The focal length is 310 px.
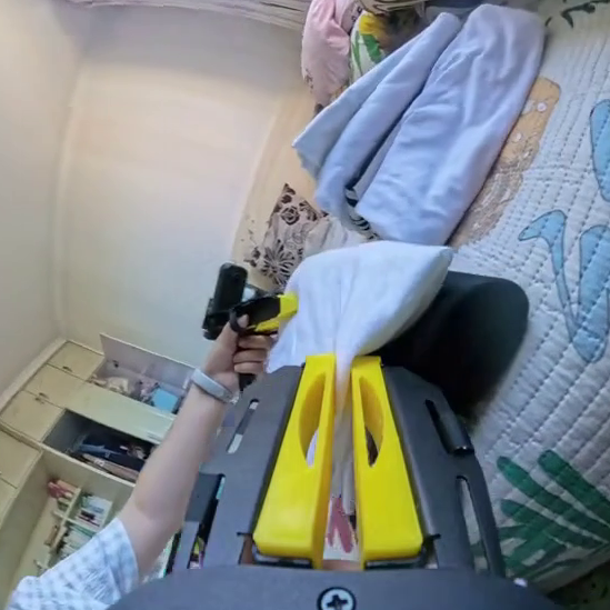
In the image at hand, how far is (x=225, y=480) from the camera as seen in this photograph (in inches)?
2.64

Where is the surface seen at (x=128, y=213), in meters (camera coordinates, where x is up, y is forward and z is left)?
(0.833, 2.495, 1.535)

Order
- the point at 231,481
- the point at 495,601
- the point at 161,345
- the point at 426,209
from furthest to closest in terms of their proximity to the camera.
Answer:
the point at 161,345, the point at 426,209, the point at 231,481, the point at 495,601

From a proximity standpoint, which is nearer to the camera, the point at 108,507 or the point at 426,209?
the point at 426,209

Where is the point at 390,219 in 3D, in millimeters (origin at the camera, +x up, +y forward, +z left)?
(95, 326, -90)

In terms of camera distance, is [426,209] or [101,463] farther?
[101,463]

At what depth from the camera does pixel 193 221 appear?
2.53 metres

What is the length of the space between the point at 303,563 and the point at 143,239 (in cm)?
299.3

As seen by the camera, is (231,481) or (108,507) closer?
(231,481)

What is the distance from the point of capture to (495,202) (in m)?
0.25

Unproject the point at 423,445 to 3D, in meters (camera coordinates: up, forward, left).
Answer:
(-0.036, 0.071, -0.031)

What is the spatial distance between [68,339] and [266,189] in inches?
109.61

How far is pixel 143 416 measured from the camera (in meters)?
2.66

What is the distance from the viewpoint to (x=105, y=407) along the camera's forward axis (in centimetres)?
256.5

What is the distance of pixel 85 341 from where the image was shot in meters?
3.07

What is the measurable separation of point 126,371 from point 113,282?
1058mm

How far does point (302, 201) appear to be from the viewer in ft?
7.41

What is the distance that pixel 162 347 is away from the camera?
3.06m

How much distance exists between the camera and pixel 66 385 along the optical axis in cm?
255.8

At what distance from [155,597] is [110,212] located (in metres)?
3.11

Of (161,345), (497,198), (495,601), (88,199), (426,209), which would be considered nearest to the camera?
(495,601)

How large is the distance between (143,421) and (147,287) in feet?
4.06
